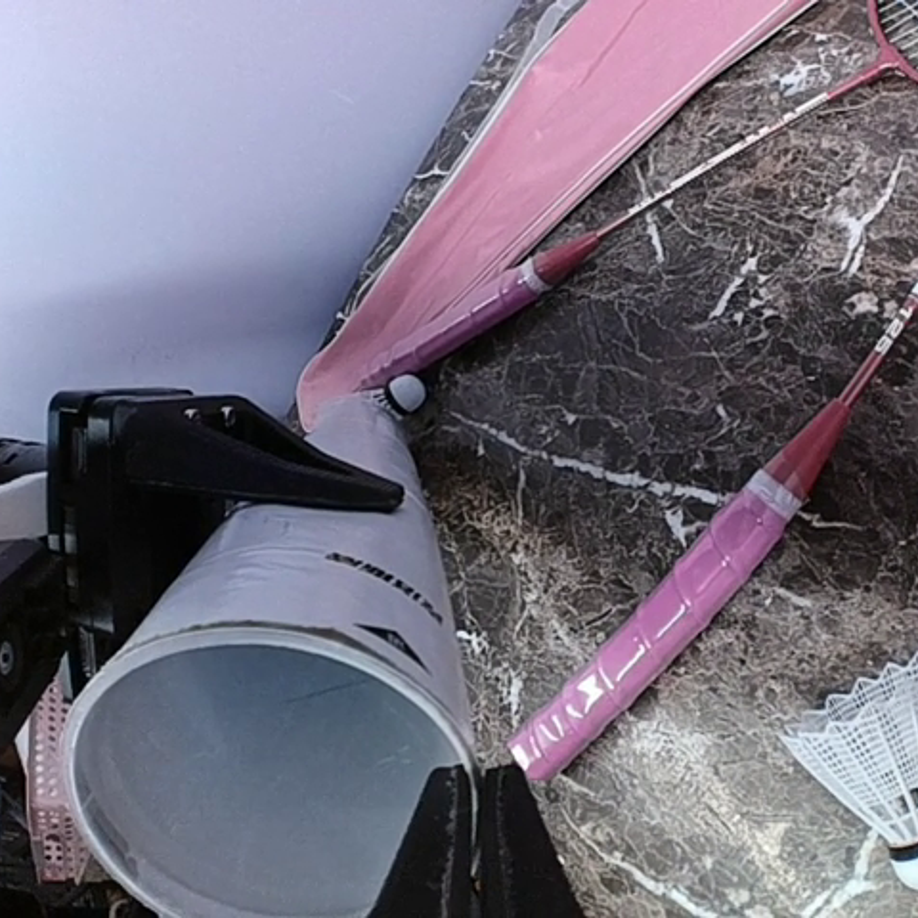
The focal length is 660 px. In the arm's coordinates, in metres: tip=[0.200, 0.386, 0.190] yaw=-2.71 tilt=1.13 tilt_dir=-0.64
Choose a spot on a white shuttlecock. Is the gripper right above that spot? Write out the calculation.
White shuttlecock: pixel (880, 744)
Where the gripper would land: (787, 758)
Gap right in the picture ≈ 0.033 m
Gap up in the picture ≈ -0.001 m
Picture right, in the arm's axes = (cos(yaw), sin(yaw)) = (cos(-2.71), sin(-2.71)) = (-0.908, -0.418)
Picture up, in the arm's axes = (-sin(yaw), cos(yaw)) = (0.418, -0.908)
Move = gap right × picture right + gap up × picture up = 0.033 × (-0.908, -0.418) + (-0.001) × (0.418, -0.908) = (-0.030, -0.013) m
New position = tip + move = (0.200, 0.386) + (-0.030, -0.013) = (0.170, 0.373) m
Distance to move = √((-0.030)² + (-0.013)²) = 0.033 m
Lined up (within 0.02 m)? 0.033 ≥ 0.02, so no
